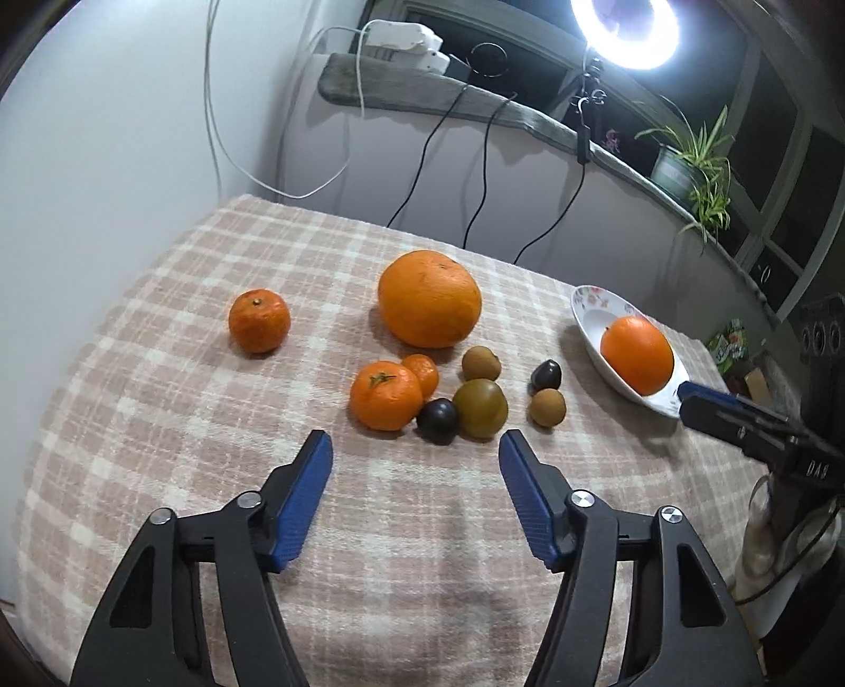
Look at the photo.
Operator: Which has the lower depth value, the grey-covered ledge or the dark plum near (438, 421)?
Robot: The dark plum.
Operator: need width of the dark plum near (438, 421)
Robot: Approximately 24 millimeters.
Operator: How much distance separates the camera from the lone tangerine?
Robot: Approximately 169 millimeters.
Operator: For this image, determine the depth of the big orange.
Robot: Approximately 194 millimeters.
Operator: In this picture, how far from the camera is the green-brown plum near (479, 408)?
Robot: Approximately 176 millimeters.
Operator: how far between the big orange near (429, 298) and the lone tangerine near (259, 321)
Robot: Approximately 101 millimeters.
